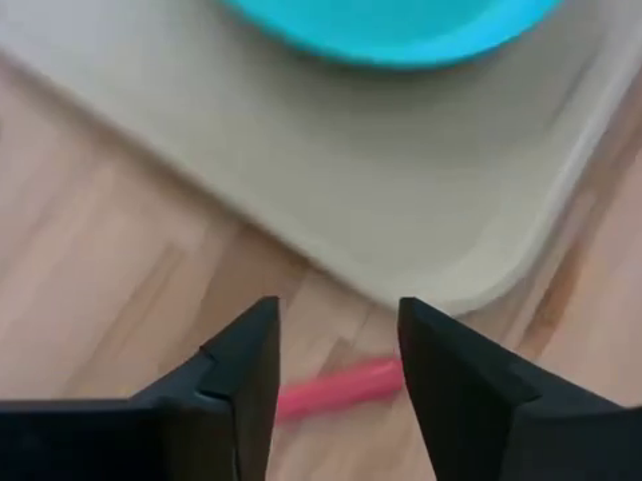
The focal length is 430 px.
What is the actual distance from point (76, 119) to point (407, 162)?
18.2cm

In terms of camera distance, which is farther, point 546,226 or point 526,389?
point 546,226

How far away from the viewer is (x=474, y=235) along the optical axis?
0.849 ft

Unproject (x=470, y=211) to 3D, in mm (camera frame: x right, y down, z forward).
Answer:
(88, -17, 260)

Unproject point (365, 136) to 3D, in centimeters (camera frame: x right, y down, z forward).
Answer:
(2.6, -6.0, 25.1)

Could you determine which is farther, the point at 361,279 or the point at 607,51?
the point at 607,51

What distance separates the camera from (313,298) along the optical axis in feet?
0.778

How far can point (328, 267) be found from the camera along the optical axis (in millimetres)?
237

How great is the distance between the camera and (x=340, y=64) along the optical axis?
9.90 inches

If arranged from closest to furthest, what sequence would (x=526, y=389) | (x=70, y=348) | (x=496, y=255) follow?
(x=526, y=389)
(x=70, y=348)
(x=496, y=255)

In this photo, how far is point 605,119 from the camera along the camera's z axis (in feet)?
0.918

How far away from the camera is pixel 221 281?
23.3 cm

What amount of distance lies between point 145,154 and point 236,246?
0.225 feet

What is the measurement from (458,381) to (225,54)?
0.224 metres

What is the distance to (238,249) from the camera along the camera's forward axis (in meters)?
0.232

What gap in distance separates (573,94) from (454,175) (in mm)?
100

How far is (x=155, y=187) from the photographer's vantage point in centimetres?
22.9
